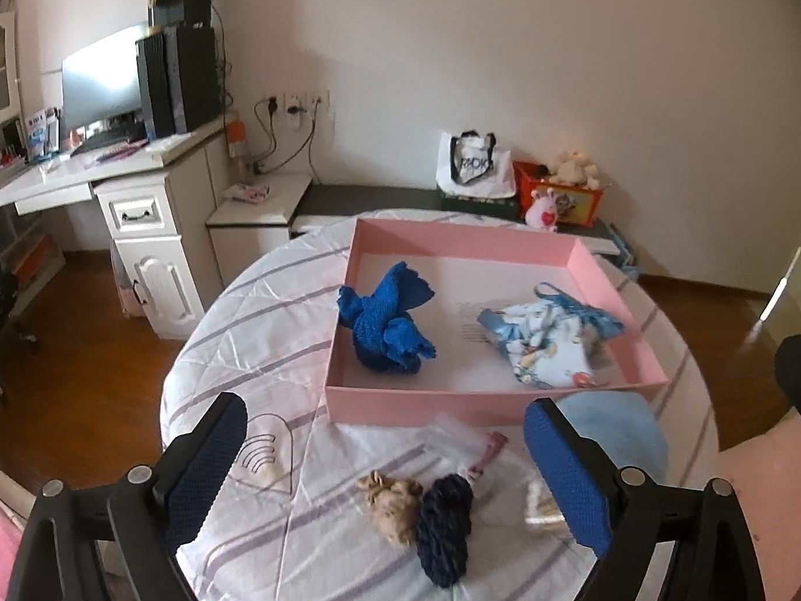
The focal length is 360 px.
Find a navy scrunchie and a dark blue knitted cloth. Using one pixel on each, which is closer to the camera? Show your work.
Navy scrunchie: pixel (446, 527), depth ~ 18.4 cm
Dark blue knitted cloth: pixel (385, 321), depth ~ 30.1 cm
Comparison: 18.4 < 30.1
Answer: navy scrunchie
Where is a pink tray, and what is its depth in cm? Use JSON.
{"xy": [475, 408], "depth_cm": 26.2}
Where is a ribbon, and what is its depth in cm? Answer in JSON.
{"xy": [597, 320], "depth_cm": 28.4}
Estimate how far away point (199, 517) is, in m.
0.069
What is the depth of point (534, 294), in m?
0.429
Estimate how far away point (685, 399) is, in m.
0.257
